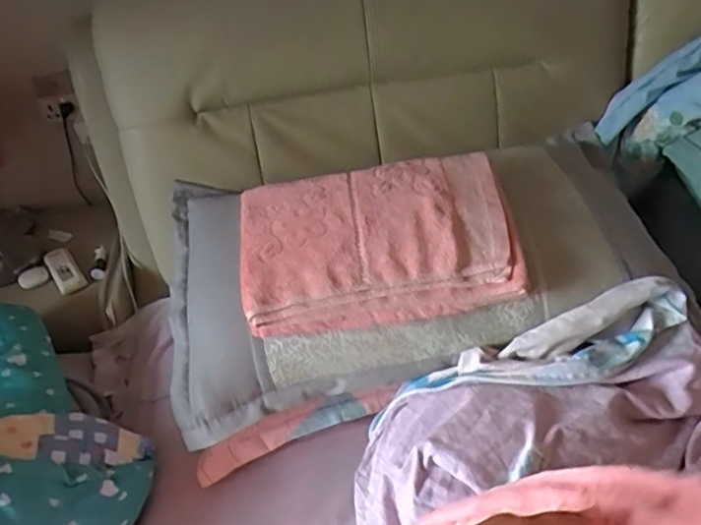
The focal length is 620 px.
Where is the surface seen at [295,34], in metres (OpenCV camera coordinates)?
(-0.104, -0.433, 1.182)

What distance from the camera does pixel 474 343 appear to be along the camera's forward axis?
80.3 centimetres

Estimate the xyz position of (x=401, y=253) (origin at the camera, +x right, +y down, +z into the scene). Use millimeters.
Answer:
(64, -12, 787)

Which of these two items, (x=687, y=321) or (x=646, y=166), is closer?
(x=687, y=321)

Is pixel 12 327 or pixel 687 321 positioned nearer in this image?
pixel 687 321

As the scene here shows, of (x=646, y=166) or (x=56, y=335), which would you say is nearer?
(x=646, y=166)

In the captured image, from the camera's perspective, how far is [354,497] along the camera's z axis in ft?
2.598

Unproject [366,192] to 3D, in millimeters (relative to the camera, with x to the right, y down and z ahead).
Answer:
(22, -95, 840)

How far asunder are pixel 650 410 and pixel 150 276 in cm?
101.1

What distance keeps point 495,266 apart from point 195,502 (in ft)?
1.672

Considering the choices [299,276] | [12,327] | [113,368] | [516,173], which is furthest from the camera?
[113,368]

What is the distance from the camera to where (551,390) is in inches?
29.31

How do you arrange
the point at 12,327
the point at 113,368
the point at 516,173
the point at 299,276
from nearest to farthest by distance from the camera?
1. the point at 299,276
2. the point at 516,173
3. the point at 12,327
4. the point at 113,368

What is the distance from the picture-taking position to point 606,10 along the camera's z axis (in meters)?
1.044

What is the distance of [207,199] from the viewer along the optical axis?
102.9 centimetres

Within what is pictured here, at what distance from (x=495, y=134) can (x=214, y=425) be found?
666mm

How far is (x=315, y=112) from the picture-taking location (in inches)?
41.40

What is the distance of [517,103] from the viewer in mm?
1063

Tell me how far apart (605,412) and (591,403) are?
0.017m

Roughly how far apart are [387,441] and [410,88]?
23.15 inches

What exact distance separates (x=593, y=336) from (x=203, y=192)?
647 millimetres

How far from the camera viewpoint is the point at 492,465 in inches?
27.08

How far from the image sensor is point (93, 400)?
1.101 metres
